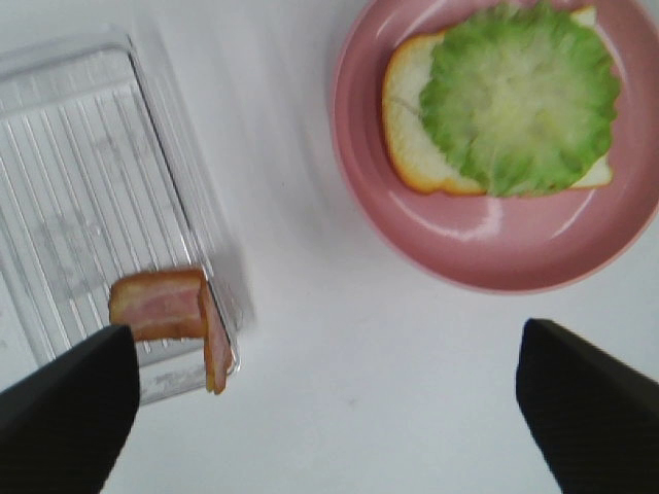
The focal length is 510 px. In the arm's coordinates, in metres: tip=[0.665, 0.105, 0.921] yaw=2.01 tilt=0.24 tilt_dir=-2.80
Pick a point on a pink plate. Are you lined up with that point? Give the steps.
Pink plate: pixel (481, 242)
Where the gripper would land: (312, 235)
Error right in the picture ≈ 0.104 m
Error up in the picture ≈ -0.001 m
Picture right, in the arm's axes = (cos(yaw), sin(yaw)) = (cos(2.01), sin(2.01)) = (-0.425, 0.905)
Picture up, in the arm's axes = (-sin(yaw), cos(yaw)) = (-0.905, -0.425)
Move = error right × picture right + error up × picture up = 0.104 × (-0.425, 0.905) + (-0.001) × (-0.905, -0.425) = (-0.043, 0.095) m
Target = tip + move = (0.665, 0.105) + (-0.043, 0.095) = (0.622, 0.200) m
Length of the move = √((-0.043)² + 0.095²) = 0.104 m
Lined up (within 0.02 m)? 0.104 ≥ 0.02, so no
